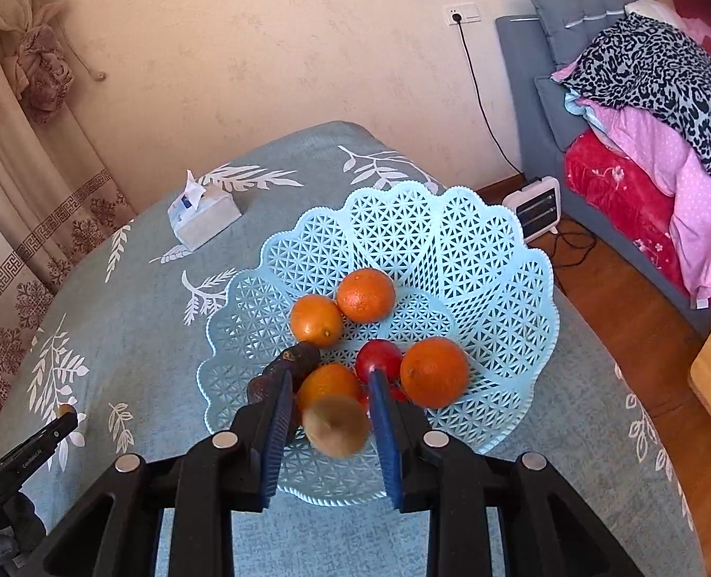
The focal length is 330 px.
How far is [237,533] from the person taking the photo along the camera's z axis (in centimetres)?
14.3

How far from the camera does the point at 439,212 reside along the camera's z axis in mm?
224

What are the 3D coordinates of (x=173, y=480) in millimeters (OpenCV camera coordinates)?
(-43, 47, 60)

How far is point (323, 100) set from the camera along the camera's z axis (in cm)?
106.3

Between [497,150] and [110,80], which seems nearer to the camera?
[110,80]

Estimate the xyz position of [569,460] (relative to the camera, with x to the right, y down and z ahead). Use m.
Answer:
(0.108, 0.083, 0.119)

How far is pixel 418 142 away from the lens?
125.6 centimetres

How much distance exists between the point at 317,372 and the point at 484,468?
0.406ft

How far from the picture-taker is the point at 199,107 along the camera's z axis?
0.946 meters

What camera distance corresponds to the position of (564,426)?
5.24 inches

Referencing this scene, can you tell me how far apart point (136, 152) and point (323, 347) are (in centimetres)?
122.4

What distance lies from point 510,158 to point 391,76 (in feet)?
2.363

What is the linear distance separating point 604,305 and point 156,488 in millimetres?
1270

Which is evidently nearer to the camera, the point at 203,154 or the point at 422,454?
the point at 422,454

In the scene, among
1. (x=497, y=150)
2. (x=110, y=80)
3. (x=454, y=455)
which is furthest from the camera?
(x=497, y=150)

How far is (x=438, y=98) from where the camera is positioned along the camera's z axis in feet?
3.786

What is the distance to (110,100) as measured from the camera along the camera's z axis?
79.4 cm

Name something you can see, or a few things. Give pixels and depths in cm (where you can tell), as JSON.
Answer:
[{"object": "dark fruit", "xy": [291, 364]}, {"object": "blurred brown fruit", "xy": [336, 427]}, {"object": "small heater", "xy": [535, 207], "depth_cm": 113.4}, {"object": "light blue lattice basket", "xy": [485, 247], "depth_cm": 19.9}, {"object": "red fruit", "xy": [379, 356], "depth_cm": 18.2}]
